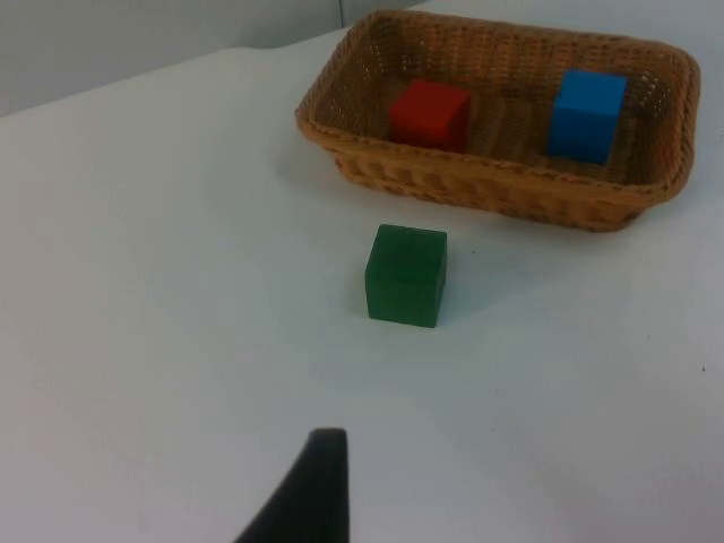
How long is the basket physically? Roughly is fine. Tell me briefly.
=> Roughly 29 cm at its longest.
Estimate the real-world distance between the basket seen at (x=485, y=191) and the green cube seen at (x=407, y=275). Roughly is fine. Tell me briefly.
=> About 12 cm.
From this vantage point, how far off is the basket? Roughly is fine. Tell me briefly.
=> Depth: 53 cm.
